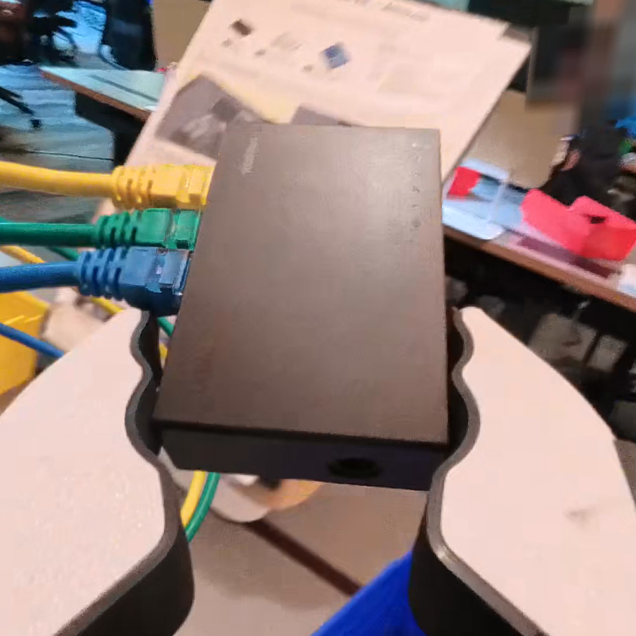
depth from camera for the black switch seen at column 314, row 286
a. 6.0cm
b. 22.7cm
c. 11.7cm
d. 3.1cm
c
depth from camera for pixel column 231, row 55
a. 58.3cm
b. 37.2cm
a
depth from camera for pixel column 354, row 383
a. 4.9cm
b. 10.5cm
b
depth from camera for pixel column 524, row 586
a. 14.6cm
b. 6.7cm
b
